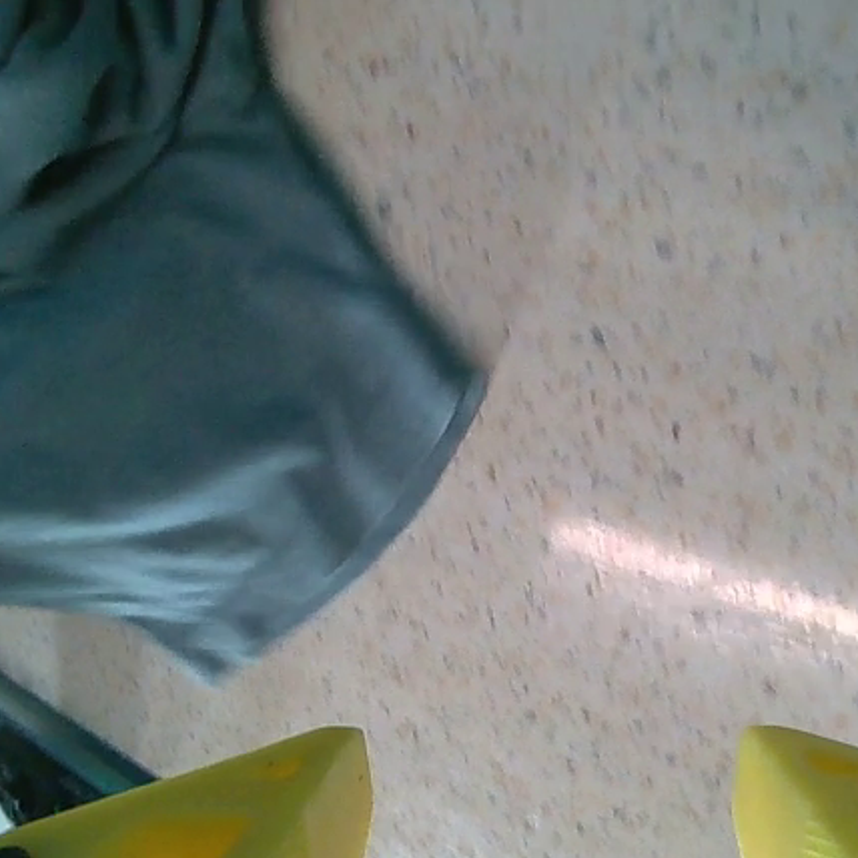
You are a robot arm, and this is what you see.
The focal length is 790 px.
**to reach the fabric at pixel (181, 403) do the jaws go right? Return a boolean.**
false

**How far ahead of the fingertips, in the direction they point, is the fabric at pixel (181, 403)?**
Approx. 17.8 cm.

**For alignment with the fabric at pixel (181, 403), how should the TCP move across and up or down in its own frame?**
12.3 cm left, 2.4 cm down.

